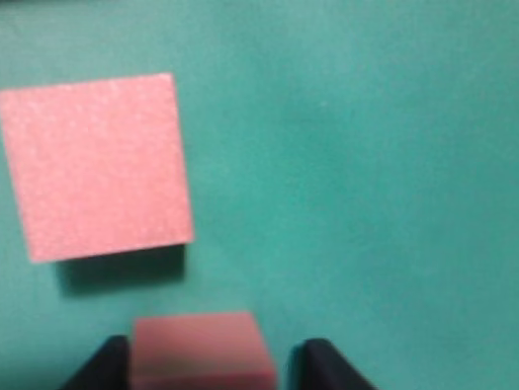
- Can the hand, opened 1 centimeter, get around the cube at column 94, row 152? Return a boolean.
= False
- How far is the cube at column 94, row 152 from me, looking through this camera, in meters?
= 0.086
